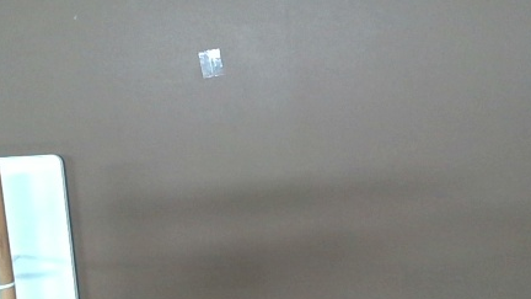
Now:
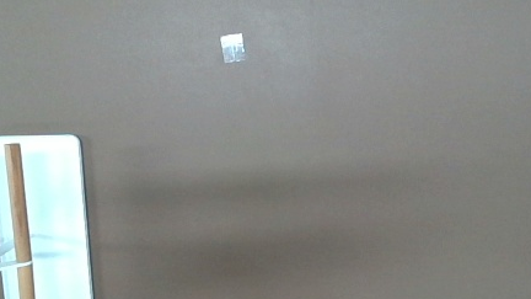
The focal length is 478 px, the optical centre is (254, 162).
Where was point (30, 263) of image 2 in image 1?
[12, 285]
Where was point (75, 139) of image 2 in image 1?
[57, 159]
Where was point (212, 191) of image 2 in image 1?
[195, 206]
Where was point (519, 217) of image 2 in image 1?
[503, 221]
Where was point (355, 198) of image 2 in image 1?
[339, 208]
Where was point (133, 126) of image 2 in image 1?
[115, 144]
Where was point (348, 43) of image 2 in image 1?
[325, 55]
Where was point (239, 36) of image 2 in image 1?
[216, 51]
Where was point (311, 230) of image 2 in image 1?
[296, 242]
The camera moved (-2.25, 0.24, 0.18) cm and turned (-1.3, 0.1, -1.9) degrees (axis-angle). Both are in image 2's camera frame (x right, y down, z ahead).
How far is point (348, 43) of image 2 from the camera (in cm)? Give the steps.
Same point in image 1: (325, 55)
Lens distortion: small
With the camera's turn undone = (325, 55) rotated by (1.3, -0.1, 1.9) degrees = (328, 46)
Shift in x = 328 - 348 = -20 px
Pixels from centre = 328 - 254 = 74 px
Depth = (focal length × move right - pixels from centre × move ahead) / shift = (478 × (-2.25) - 74 × 0.18) / (-20) = (-1075.5 - 13.32) / (-20) = -1088.82 / (-20) = 54.4 cm
